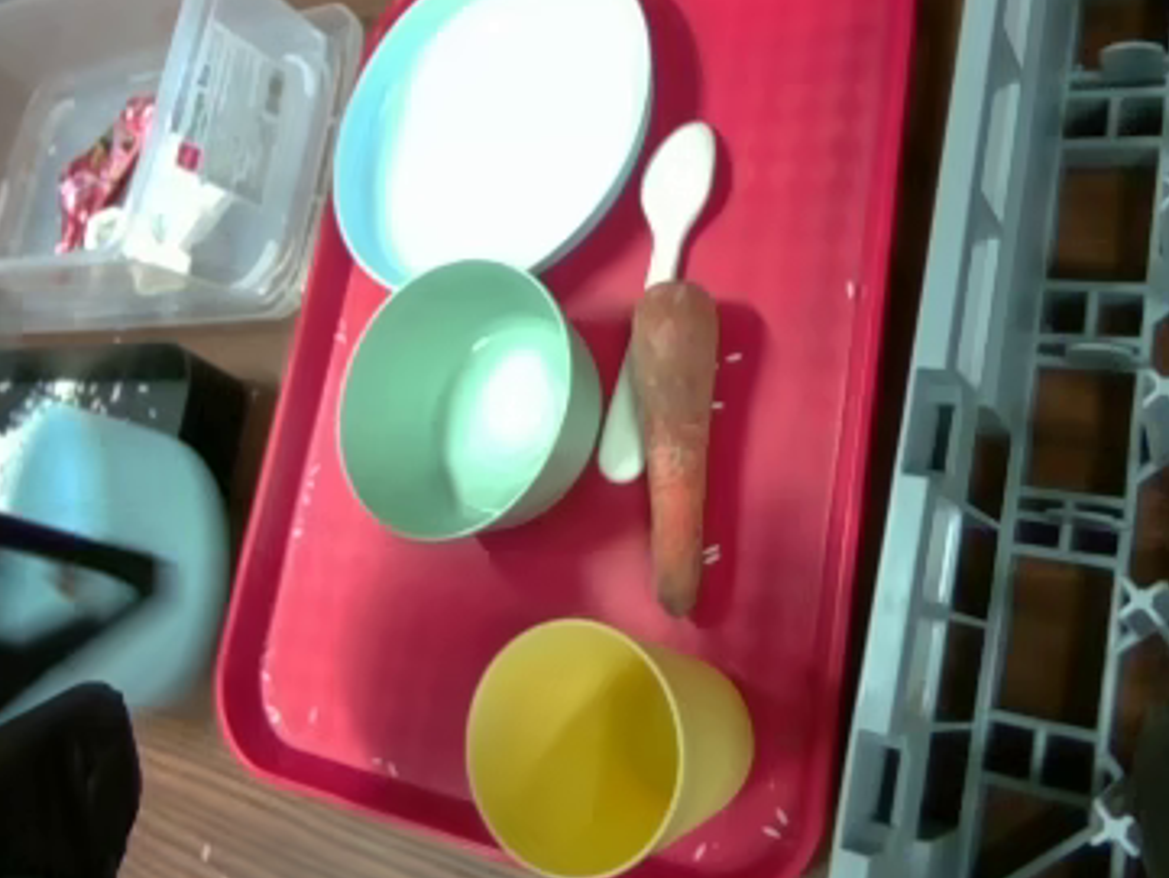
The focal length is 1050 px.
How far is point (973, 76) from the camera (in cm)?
29.9
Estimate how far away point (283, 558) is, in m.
0.51
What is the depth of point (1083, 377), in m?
0.35
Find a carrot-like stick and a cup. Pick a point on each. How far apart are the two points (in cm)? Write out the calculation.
Carrot-like stick: pixel (678, 309), depth ≈ 40.3 cm
Cup: pixel (613, 727), depth ≈ 37.5 cm
Difference across the image ≈ 15.2 cm
Depth difference = 40.3 − 37.5 = 2.8 cm
Straight-line distance = √(difference across the image² + depth difference²) = √(15.2² + 2.8²) = 15.5 cm
